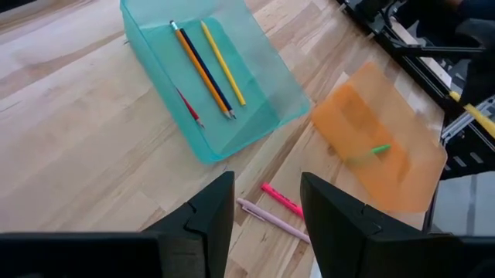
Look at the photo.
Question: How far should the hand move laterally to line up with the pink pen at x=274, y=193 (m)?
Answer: Right 0.027 meters.

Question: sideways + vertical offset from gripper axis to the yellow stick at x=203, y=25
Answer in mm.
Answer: Left 91 millimeters and up 96 millimeters.

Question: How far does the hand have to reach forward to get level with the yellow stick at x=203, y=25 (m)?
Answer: 0.381 meters.

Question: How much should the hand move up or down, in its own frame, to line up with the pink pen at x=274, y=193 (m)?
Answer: Down 0.150 meters.

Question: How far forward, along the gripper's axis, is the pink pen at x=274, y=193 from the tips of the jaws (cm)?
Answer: 23.4 centimeters.

